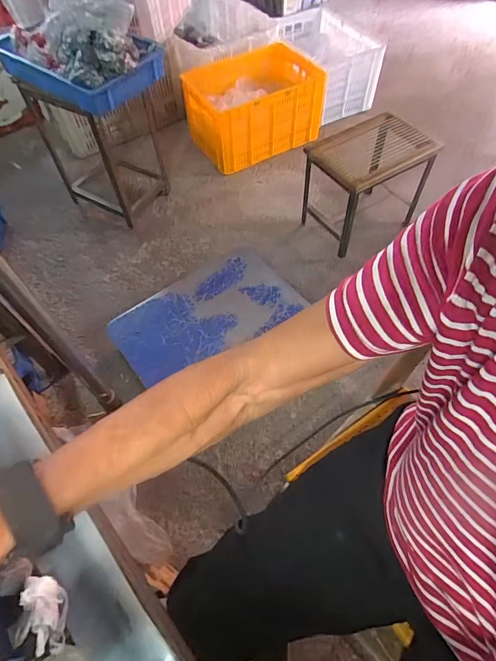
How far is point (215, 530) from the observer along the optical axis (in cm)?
90.8

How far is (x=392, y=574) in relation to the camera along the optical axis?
1.429 ft

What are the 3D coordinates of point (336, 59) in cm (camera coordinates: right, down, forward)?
(34.2, -104.2, 149.6)

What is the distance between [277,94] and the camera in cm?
140.2

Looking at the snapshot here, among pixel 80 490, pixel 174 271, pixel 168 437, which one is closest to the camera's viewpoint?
pixel 80 490

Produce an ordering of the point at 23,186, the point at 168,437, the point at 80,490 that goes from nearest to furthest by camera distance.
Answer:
1. the point at 80,490
2. the point at 168,437
3. the point at 23,186

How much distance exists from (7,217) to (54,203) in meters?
0.179

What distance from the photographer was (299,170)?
5.094ft

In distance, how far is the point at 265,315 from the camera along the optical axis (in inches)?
42.88

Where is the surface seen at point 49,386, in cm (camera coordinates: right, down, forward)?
(-56.8, 16.0, 111.3)

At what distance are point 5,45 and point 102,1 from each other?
0.397 metres

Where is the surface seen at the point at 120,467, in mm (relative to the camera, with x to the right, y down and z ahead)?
(-78, 84, 239)

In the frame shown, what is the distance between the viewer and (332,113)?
1652mm

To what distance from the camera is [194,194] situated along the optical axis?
1.538 meters

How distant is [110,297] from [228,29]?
1.643 m

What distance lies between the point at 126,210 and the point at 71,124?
0.601 m

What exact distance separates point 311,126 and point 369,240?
1.963 feet

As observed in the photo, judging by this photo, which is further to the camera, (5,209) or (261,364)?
(5,209)

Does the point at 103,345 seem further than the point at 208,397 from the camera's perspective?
Yes

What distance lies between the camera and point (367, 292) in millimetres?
256

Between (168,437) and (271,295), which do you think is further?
(271,295)

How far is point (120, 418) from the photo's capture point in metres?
0.257

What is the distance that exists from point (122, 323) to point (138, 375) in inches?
7.19
